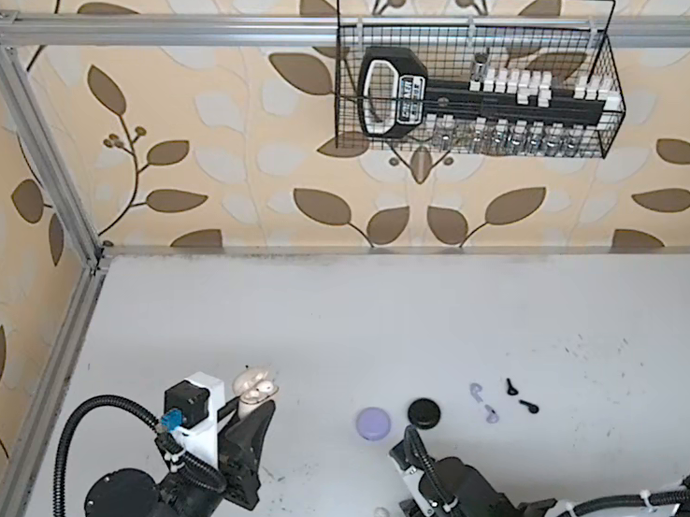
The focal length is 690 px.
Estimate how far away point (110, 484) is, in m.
0.549
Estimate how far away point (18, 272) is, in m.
1.047
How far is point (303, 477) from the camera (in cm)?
95.7
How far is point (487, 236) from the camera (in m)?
1.233
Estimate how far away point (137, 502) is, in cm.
53.9
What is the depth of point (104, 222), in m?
1.233
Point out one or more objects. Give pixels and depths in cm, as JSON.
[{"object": "purple round charging case", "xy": [371, 423], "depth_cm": 99.5}, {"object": "black socket set holder", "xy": [398, 95], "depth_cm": 85.1}]
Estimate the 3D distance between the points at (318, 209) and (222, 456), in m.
0.647
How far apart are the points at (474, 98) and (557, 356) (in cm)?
44.1
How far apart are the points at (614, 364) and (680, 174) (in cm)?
33.6
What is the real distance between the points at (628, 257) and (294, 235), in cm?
59.8
